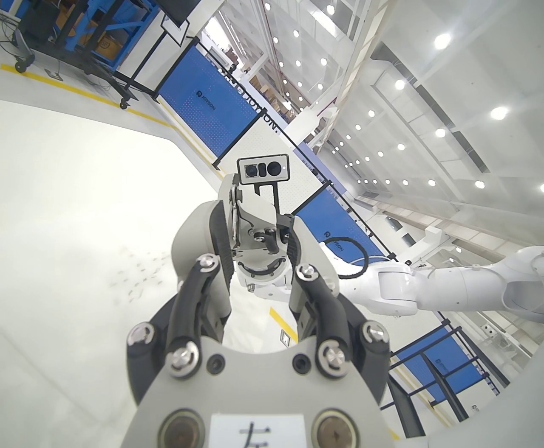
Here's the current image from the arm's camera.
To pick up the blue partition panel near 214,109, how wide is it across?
approx. 904 millimeters
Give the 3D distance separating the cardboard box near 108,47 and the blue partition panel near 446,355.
approx. 6484 millimeters
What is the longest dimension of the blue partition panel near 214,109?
approx. 1420 millimeters
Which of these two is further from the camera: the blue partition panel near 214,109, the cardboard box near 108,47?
the blue partition panel
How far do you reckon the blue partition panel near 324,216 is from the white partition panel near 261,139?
approx. 1504 millimeters
